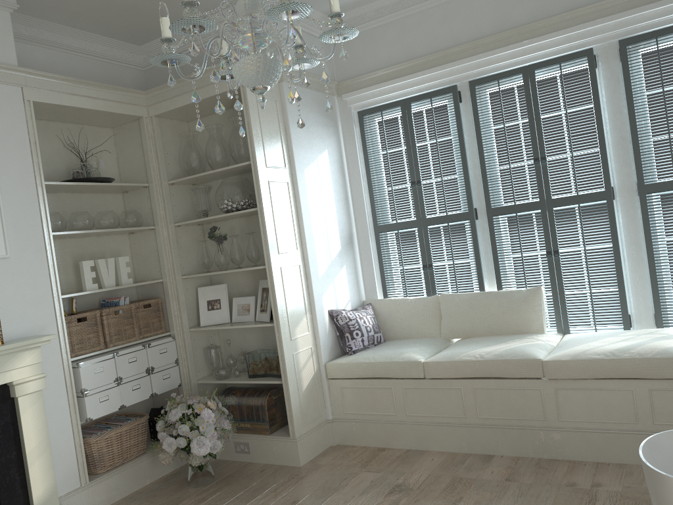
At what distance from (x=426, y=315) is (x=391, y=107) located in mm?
1684

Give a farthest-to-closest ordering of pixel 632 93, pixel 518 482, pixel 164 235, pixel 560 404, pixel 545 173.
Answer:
pixel 164 235 > pixel 545 173 > pixel 632 93 > pixel 560 404 > pixel 518 482

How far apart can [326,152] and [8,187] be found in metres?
2.27

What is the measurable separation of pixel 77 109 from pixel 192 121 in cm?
96

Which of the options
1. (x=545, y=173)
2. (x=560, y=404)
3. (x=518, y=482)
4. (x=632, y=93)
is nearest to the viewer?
(x=518, y=482)

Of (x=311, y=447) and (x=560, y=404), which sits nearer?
(x=560, y=404)

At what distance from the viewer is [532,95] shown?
413 centimetres

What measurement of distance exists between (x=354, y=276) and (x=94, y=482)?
240cm

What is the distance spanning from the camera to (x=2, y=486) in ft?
10.3

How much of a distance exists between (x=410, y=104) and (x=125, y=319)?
269cm

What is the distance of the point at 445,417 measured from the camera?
12.7ft

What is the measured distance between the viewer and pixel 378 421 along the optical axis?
13.6 ft

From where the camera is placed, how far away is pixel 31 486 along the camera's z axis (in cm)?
323

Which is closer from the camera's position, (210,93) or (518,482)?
(518,482)

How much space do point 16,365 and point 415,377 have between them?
2.43m

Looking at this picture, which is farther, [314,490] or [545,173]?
[545,173]

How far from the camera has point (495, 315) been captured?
425 centimetres

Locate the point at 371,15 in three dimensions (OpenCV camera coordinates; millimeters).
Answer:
(284, -1912, 4704)

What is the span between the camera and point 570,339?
3875 millimetres

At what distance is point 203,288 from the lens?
455cm

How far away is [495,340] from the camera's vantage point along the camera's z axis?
13.4ft

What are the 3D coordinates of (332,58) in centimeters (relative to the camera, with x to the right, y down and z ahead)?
(-4, -164, 495)

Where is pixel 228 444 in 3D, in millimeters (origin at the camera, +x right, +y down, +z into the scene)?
(-798, 1418, 4300)
